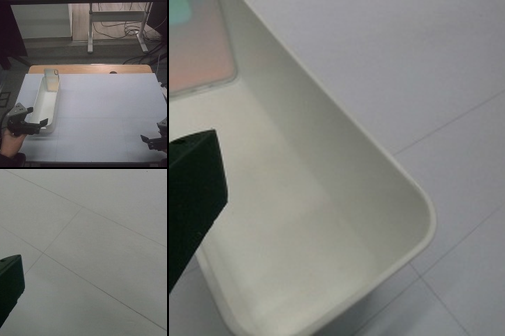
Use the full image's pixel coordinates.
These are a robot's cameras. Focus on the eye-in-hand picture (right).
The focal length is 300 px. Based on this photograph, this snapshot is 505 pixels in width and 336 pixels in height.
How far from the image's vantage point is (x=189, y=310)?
0.625 feet

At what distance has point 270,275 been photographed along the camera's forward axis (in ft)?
0.68

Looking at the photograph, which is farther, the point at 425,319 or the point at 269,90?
the point at 269,90

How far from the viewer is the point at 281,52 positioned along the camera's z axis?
8.04 inches

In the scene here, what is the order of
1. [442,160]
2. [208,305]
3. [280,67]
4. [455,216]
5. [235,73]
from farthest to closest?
[235,73]
[442,160]
[455,216]
[280,67]
[208,305]

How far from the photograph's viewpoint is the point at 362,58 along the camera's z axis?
14.02 inches

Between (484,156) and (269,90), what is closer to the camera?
(269,90)

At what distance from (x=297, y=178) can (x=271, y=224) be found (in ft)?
0.14

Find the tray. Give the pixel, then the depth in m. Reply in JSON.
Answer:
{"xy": [404, 195], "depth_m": 0.152}

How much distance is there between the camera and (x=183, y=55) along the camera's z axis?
0.28 meters

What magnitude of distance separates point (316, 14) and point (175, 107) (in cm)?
22.3

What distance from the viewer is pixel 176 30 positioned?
0.26 meters

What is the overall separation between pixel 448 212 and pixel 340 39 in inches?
9.73

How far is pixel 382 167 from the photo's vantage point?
0.524 ft

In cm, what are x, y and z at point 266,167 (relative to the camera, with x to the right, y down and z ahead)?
(-5.8, -0.1, 25.4)

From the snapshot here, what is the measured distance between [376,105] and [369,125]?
0.097 ft

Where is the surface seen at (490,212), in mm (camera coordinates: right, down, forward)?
(130, 37, 251)

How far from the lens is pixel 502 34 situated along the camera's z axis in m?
0.42
